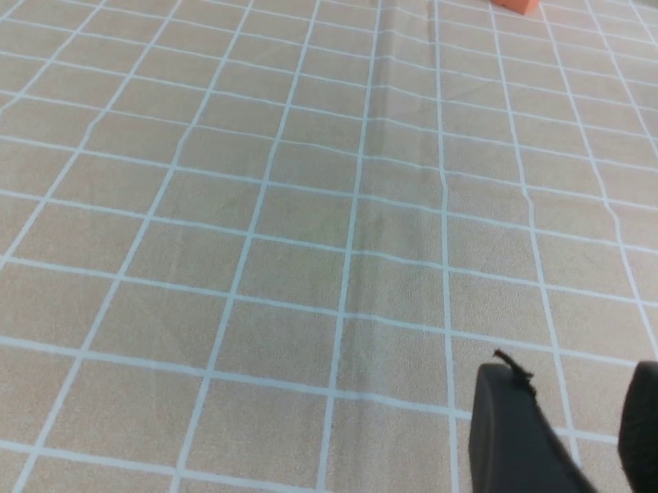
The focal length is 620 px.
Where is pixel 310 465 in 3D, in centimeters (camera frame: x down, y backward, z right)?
(7.7, -21.8, -0.7)

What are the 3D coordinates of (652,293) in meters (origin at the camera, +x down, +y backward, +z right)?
(0.024, -0.316, 0.165)

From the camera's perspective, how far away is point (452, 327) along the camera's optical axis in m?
0.277

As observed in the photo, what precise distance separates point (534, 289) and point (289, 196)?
0.133 metres

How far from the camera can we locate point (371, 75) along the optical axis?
1.436 ft

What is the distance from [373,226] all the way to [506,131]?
147 millimetres

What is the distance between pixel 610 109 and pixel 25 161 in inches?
15.43

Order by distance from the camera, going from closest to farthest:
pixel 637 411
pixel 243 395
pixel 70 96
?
pixel 637 411 → pixel 243 395 → pixel 70 96

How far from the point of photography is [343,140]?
37.3 centimetres

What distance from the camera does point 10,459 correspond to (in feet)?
0.665

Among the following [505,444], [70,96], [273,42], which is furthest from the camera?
[273,42]

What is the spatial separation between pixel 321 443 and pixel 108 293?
0.108 m

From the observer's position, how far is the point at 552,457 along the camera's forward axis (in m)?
0.081

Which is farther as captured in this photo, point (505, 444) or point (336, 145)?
point (336, 145)

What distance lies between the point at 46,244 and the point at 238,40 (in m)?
0.232

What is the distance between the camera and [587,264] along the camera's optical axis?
324mm

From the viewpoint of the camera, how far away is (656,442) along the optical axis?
0.348 ft

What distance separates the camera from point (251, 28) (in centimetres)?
45.8

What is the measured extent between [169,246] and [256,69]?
0.178 m

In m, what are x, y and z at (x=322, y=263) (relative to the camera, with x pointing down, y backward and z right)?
(0.008, -0.293, -0.003)

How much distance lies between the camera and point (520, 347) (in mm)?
275

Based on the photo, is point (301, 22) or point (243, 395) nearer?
point (243, 395)
